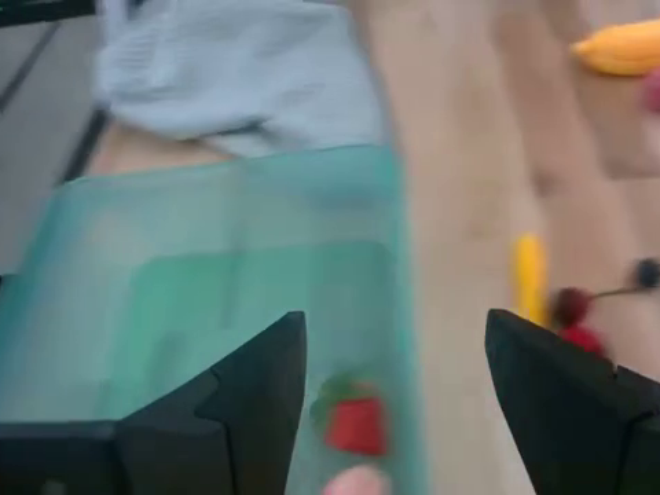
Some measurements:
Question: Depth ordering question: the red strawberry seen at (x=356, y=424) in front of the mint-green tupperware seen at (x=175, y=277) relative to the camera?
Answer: yes

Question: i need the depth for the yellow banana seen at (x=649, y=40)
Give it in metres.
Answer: 0.284 m

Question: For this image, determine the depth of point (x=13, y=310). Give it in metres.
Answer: 0.290 m

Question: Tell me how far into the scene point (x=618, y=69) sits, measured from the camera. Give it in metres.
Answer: 0.299 m

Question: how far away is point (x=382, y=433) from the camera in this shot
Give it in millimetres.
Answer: 201 mm

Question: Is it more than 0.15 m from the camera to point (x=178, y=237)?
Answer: yes

